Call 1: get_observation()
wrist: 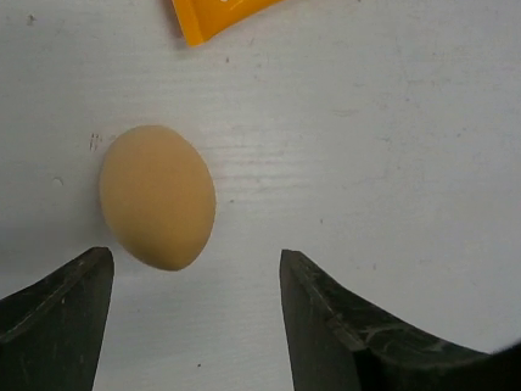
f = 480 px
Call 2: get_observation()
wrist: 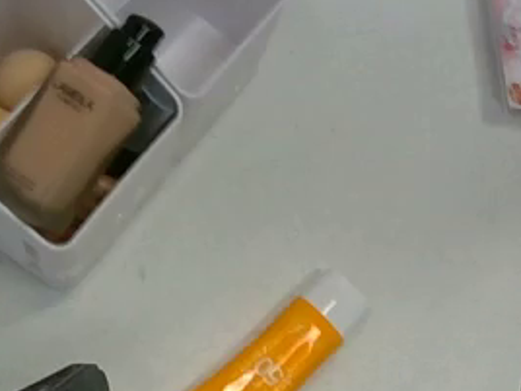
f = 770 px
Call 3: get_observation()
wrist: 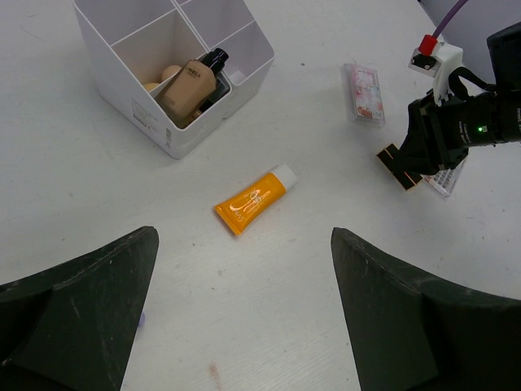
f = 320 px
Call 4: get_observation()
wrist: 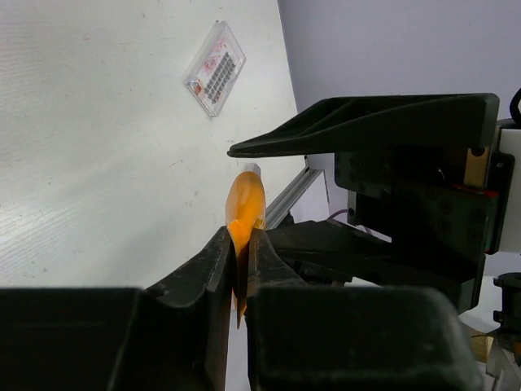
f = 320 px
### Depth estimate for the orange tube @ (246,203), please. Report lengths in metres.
0.161 metres.

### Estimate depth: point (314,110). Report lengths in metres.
0.205 metres.

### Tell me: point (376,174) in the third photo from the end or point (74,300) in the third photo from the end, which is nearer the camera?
Point (74,300) in the third photo from the end.

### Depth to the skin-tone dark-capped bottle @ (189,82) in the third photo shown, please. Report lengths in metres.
0.342 metres.

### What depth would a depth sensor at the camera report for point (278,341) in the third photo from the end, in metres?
0.389 metres.

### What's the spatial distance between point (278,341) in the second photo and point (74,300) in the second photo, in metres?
0.106 metres.

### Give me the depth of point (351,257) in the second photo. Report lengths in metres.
0.437 metres.

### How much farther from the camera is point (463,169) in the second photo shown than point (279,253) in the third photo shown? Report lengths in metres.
0.076 metres.

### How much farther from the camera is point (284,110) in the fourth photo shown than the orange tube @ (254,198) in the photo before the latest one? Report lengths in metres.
0.204 metres.

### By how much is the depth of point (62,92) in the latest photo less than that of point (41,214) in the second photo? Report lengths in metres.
0.064 metres.

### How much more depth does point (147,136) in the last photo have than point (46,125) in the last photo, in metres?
0.085 metres.

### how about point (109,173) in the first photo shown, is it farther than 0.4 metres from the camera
No.

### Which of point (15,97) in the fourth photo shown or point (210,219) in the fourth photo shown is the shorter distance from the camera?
Point (15,97) in the fourth photo shown.

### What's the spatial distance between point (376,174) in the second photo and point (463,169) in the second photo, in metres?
0.060 metres.

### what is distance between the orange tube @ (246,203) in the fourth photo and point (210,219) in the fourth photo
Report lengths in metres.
0.283 metres.

